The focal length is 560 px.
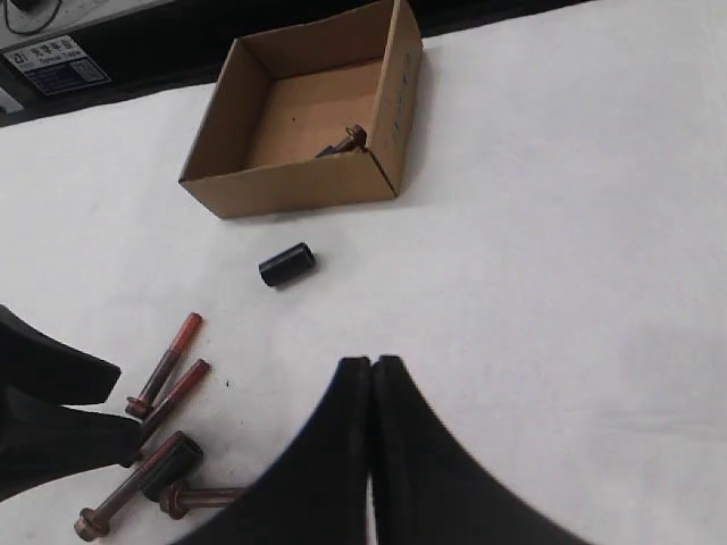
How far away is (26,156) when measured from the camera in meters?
0.577

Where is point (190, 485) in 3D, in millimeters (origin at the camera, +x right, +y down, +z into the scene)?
(-97, 130, 305)

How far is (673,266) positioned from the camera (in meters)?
0.270

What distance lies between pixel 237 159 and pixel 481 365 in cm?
24.8

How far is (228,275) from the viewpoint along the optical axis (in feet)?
1.244

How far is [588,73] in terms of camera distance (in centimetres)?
35.5

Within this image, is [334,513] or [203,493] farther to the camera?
[203,493]

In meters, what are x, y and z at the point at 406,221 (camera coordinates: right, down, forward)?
(0.023, -0.015, 0.347)

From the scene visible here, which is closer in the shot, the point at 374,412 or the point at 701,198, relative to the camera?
the point at 374,412

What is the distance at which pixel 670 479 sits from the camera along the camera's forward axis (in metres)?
0.225

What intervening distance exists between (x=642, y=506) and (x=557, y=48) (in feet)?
0.927

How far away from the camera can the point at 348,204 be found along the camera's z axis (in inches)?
14.70

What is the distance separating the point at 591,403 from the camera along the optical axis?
0.826 feet

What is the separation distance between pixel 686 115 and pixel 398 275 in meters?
0.183

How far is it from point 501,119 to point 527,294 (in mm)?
129

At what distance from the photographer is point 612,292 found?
0.275 metres

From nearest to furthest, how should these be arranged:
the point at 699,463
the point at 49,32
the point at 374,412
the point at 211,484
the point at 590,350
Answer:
1. the point at 374,412
2. the point at 699,463
3. the point at 590,350
4. the point at 211,484
5. the point at 49,32

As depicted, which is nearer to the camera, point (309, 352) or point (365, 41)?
point (309, 352)

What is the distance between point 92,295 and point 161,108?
20.0cm

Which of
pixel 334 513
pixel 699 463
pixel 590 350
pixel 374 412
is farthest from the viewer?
pixel 590 350

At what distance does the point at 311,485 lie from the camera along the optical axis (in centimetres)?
7.3

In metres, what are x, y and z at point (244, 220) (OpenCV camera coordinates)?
(-0.090, -0.019, 0.402)

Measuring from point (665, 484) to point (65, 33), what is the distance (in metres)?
0.657
